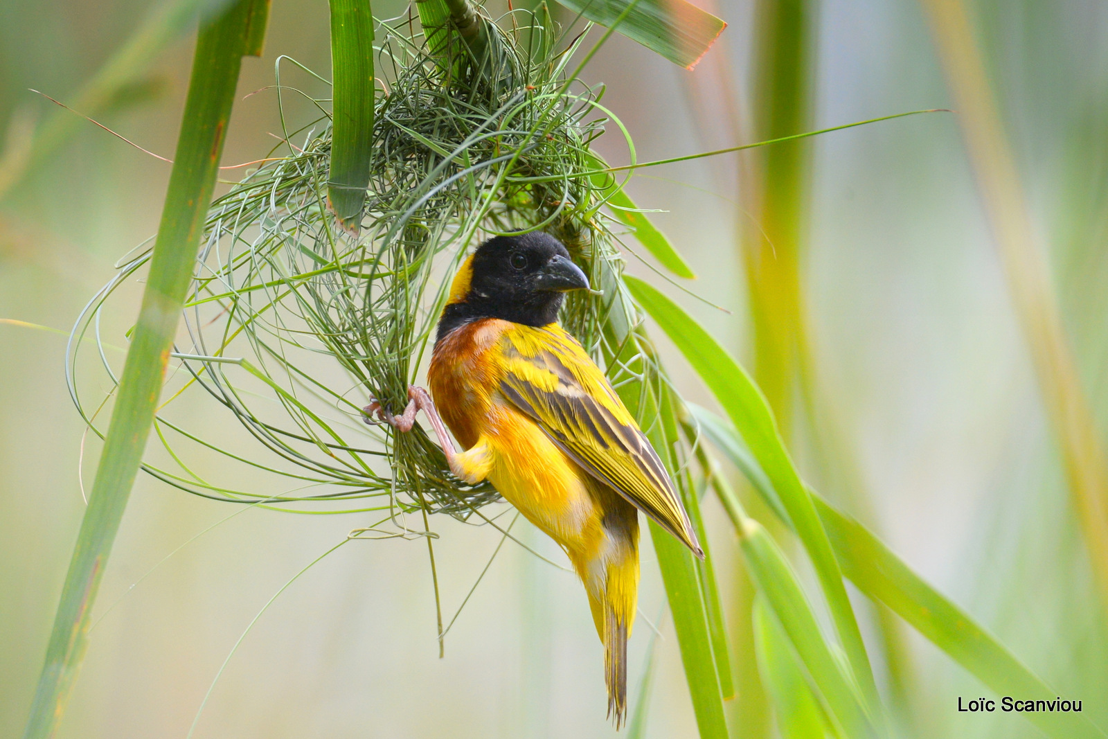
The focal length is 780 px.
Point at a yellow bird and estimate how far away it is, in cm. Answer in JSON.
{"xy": [546, 428], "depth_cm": 21.9}
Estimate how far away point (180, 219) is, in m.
0.14
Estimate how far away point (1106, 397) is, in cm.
15.4
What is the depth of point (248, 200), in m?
0.20
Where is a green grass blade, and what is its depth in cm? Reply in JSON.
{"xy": [766, 456], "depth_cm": 22.4}
